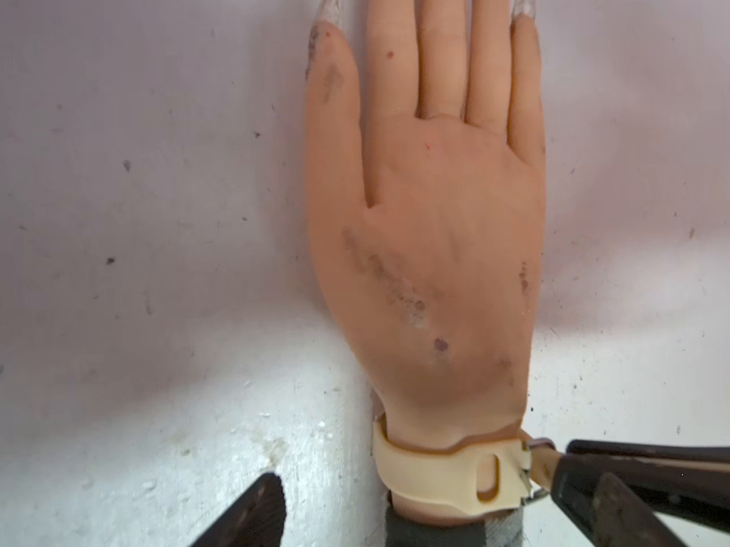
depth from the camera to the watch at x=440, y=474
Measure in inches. 4.7
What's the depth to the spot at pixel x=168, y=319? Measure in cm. 12.4
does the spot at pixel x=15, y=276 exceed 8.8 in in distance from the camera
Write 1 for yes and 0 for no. 0
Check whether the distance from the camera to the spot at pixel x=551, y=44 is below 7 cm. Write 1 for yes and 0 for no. 0
